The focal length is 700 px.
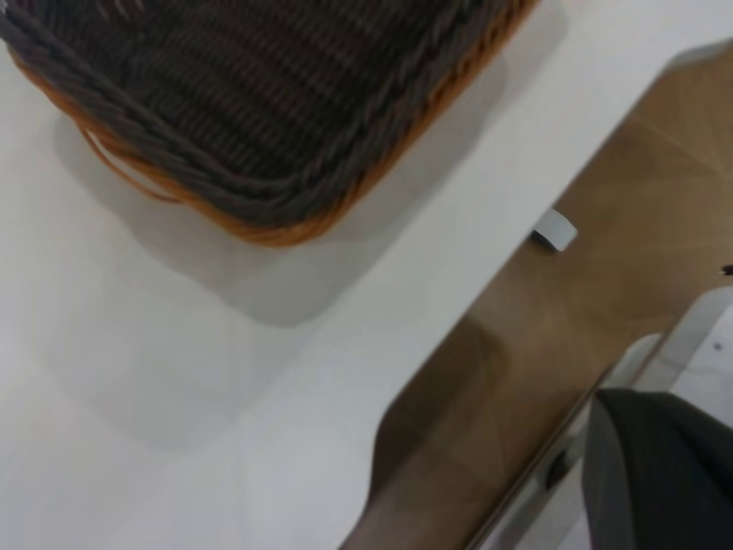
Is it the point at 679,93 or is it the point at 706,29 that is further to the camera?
the point at 679,93

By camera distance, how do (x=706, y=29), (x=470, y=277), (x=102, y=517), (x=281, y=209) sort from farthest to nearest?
(x=706, y=29) > (x=470, y=277) > (x=102, y=517) > (x=281, y=209)

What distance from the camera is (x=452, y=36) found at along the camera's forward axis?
1.050 ft

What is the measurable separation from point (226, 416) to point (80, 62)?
0.637 feet

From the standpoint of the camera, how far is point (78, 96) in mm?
310

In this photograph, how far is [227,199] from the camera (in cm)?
29.5

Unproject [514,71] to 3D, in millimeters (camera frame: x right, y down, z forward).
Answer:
(96, -145, 482)

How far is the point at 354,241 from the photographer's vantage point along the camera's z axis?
1.415 ft

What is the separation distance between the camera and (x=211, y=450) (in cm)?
38.4

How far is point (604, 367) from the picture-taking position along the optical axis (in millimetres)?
1311

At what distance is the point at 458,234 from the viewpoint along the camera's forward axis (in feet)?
1.439

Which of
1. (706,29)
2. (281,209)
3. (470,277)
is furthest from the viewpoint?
(706,29)

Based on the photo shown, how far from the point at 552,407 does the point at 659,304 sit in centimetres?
30.7

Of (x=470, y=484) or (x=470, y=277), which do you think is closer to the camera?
(x=470, y=277)

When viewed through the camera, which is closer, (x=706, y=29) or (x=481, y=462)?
(x=706, y=29)

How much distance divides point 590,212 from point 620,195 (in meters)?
0.079

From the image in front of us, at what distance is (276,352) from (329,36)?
19.3 centimetres

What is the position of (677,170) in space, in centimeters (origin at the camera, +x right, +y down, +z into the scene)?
(63.1, -23.7, 147.5)

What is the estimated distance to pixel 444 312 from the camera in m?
0.422

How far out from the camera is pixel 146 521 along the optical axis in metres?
0.368

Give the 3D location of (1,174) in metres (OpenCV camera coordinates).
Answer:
(-0.228, -0.067, 0.433)

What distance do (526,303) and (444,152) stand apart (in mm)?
923

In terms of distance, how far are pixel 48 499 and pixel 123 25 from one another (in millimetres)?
270
